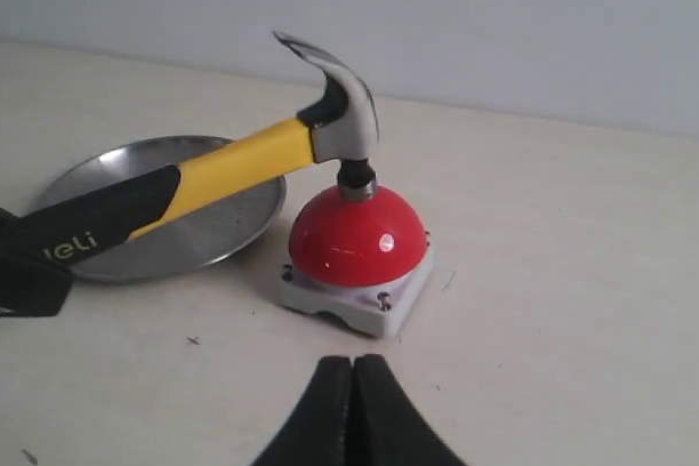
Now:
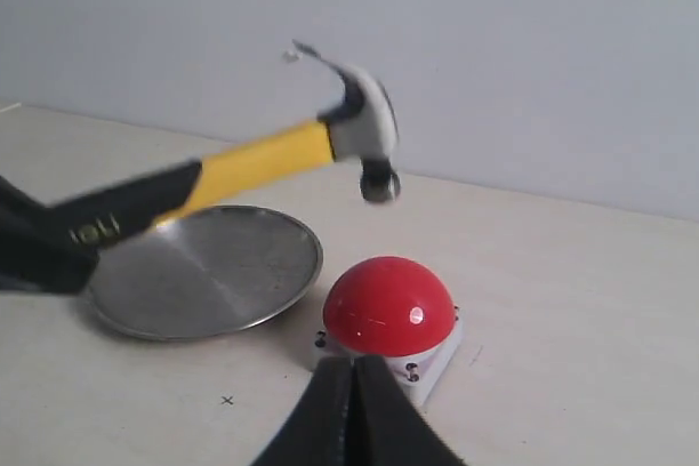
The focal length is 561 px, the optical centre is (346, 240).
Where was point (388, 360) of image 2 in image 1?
[360, 291]
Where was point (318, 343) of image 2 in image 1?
[284, 276]
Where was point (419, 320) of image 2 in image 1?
[390, 247]
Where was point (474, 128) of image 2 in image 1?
[440, 42]
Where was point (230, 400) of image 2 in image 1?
[195, 340]
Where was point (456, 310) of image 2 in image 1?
[427, 235]
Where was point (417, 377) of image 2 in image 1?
[389, 306]
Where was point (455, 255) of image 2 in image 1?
[424, 179]
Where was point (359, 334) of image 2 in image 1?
[327, 265]
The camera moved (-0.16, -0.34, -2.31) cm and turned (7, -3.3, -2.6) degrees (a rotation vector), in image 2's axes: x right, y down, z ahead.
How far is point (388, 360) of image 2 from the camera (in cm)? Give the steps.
Match in image 1: (360, 291)
Lens distortion: small
Without the rotation = (360, 291) rotated by (-7, 3.3, 2.6) degrees = (389, 363)
Disparity in y = 363 - 360 = 3 px, too small to triangulate
Depth ≈ 36.5 cm
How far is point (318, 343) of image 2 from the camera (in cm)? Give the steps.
Match in image 1: (284, 276)
Lens distortion: small
Without the rotation = (284, 276) rotated by (-7, 3.3, 2.6) degrees = (313, 343)
Disparity in x = 313 - 318 = -5 px, too small to triangulate
Depth ≈ 39.7 cm
